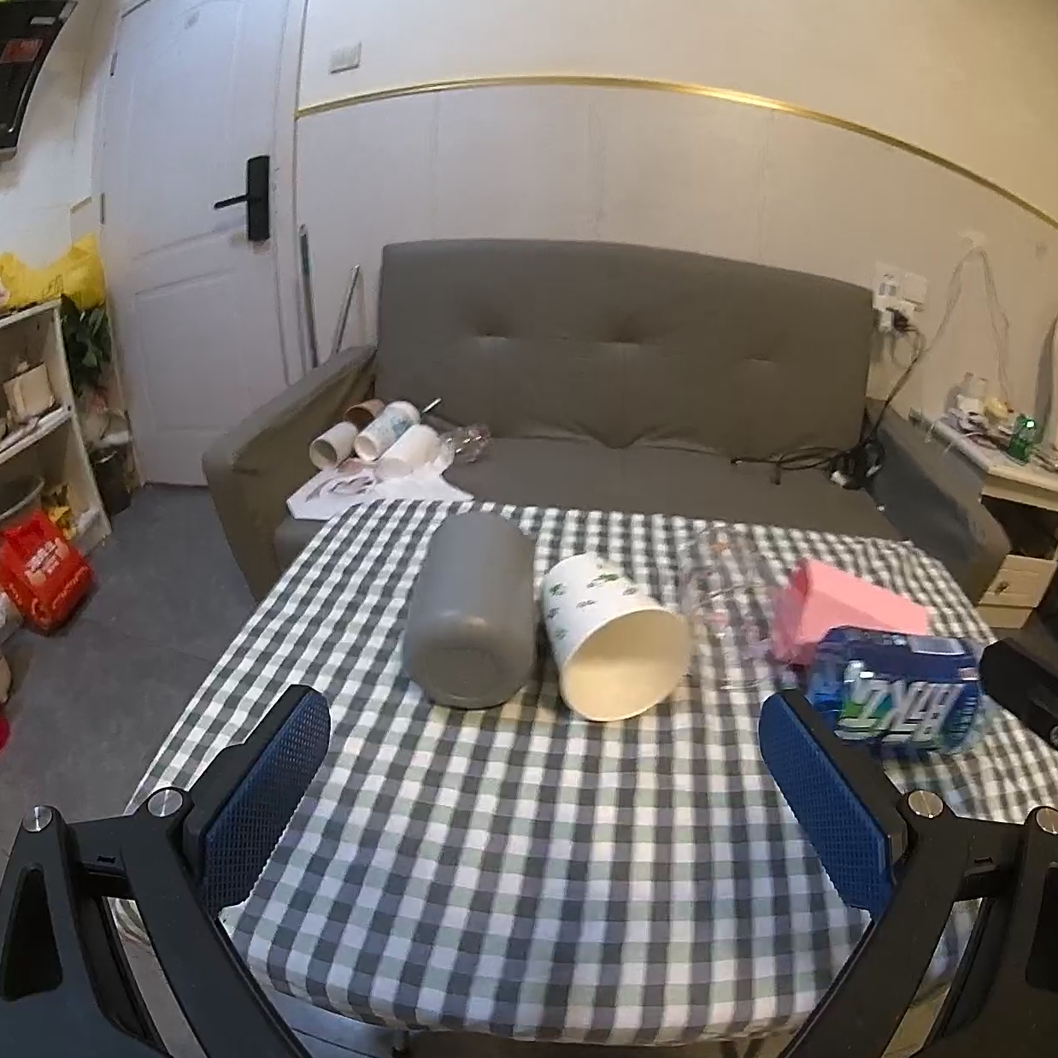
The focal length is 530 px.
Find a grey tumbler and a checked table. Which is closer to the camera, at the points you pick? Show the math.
Grey tumbler: at (467, 614), depth: about 25.2 cm
Checked table: at (528, 855), depth: about 20.4 cm
Comparison: 20.4 < 25.2
Closer: checked table
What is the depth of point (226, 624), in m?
1.04
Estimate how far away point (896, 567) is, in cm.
39.6
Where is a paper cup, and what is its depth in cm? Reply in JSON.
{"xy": [613, 631], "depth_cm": 26.1}
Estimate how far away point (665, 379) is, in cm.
108.4
